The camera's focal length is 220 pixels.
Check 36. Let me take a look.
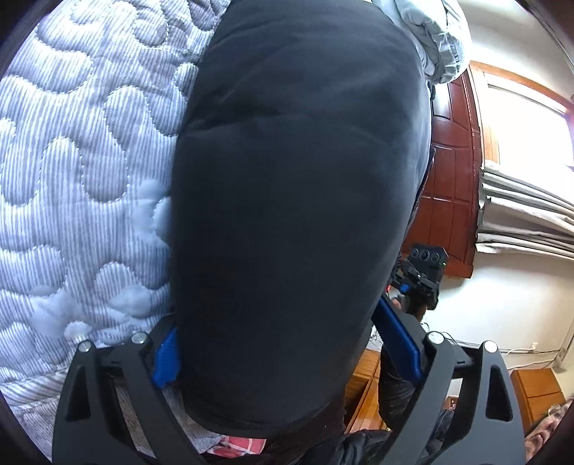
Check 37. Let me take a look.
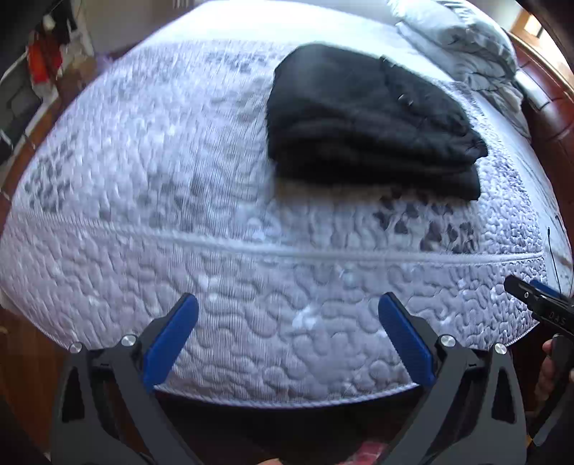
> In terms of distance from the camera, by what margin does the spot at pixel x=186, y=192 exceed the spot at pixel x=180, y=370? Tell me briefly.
6.0 centimeters, approximately.
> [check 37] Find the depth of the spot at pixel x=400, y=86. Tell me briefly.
22.7 centimeters.
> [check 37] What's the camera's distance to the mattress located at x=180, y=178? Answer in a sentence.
It's roughly 22.0 centimeters from the lens.
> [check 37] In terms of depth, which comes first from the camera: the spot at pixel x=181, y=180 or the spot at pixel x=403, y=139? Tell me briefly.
The spot at pixel x=403, y=139, by the look of it.
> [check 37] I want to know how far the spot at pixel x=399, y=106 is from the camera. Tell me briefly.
Somewhere near 22.2 centimeters.
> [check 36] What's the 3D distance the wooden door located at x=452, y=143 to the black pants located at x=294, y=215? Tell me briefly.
Approximately 156.4 centimeters.
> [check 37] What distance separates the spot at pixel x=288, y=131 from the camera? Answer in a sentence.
The camera is 19.1 centimeters from the spot at pixel x=288, y=131.
